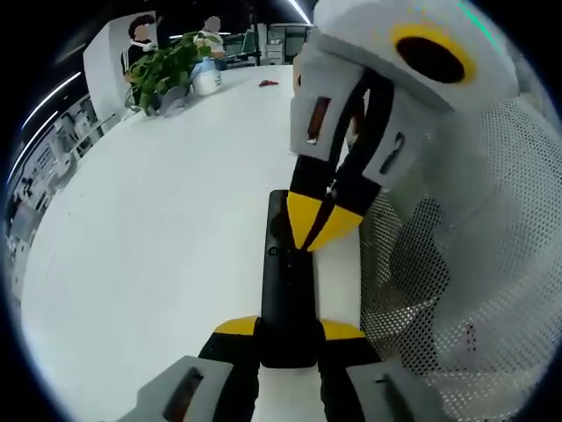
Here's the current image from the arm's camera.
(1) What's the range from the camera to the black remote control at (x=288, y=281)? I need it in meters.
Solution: 0.132 m.
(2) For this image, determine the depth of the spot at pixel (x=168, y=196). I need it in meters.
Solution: 0.200 m.
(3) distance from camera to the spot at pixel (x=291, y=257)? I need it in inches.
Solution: 5.6 in.
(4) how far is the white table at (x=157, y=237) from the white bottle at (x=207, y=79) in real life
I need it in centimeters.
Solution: 55.7 cm.
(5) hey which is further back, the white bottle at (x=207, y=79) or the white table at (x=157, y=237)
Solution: The white bottle.
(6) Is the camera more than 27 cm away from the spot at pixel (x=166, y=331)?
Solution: No.
